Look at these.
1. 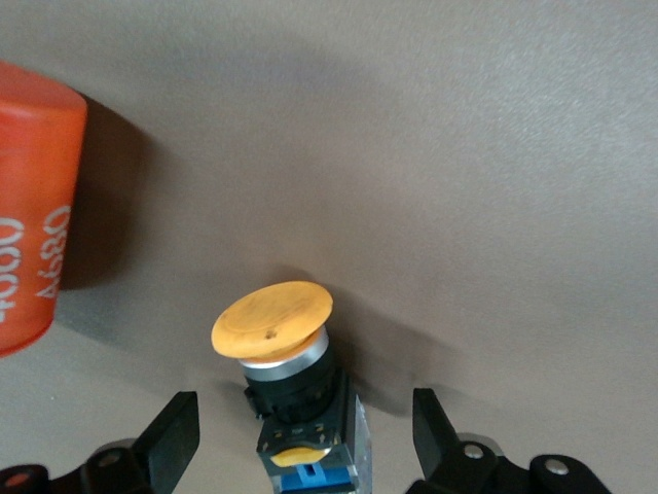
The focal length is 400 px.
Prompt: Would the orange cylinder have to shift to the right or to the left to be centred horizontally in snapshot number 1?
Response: right

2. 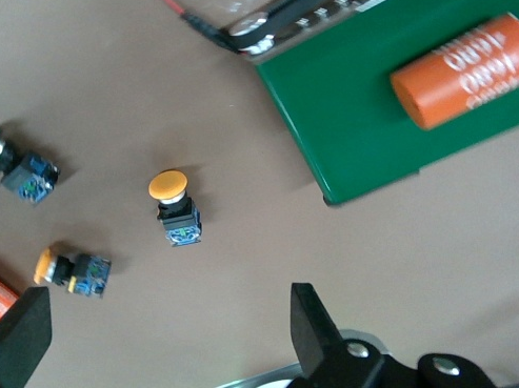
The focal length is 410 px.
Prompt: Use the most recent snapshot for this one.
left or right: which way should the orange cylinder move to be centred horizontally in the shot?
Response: left

